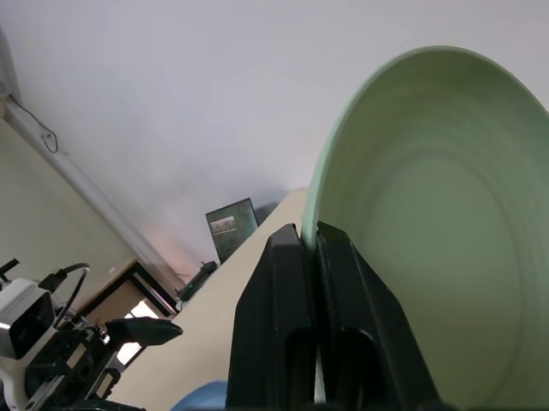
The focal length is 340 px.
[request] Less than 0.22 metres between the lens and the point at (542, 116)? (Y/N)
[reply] Y
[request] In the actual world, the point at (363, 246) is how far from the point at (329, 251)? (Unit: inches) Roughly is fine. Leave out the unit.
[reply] 2
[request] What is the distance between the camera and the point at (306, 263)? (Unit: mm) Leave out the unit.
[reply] 75
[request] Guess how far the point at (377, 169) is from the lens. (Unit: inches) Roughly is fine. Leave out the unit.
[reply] 5
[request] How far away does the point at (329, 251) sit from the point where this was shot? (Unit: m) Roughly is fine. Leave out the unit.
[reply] 0.08
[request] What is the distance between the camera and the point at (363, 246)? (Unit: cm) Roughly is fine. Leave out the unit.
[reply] 12
